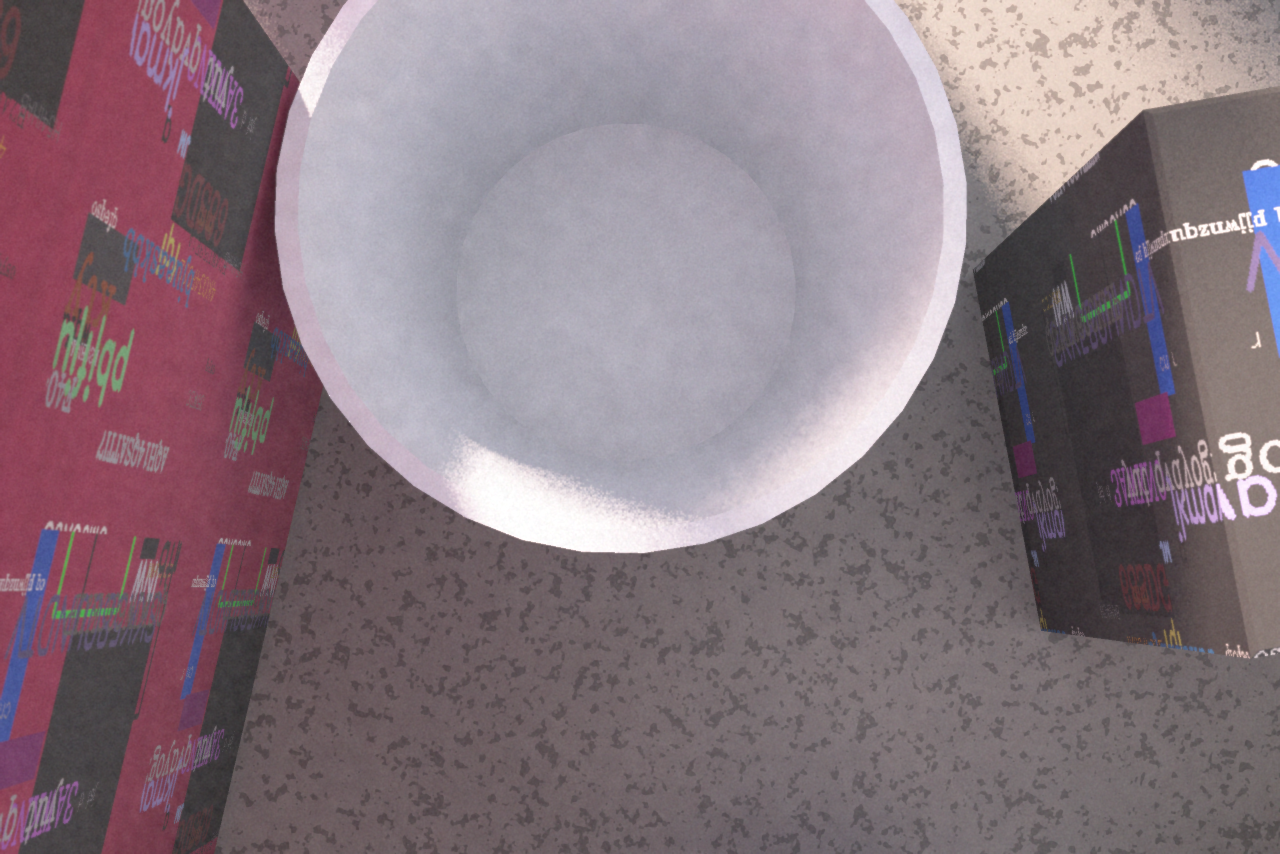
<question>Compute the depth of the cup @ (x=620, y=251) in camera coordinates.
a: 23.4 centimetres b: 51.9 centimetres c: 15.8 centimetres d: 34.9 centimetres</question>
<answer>d</answer>
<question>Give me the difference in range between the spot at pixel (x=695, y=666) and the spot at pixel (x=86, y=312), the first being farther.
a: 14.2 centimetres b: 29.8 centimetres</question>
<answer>a</answer>
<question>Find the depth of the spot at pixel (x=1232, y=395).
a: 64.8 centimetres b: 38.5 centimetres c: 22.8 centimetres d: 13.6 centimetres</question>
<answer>c</answer>
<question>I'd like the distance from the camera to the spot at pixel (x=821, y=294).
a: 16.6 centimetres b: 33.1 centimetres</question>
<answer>b</answer>
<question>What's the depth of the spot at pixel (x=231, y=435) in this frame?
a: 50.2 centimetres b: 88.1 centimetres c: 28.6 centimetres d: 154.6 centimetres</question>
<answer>c</answer>
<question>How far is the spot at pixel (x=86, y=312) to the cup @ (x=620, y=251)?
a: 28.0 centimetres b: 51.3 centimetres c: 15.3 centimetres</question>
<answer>c</answer>
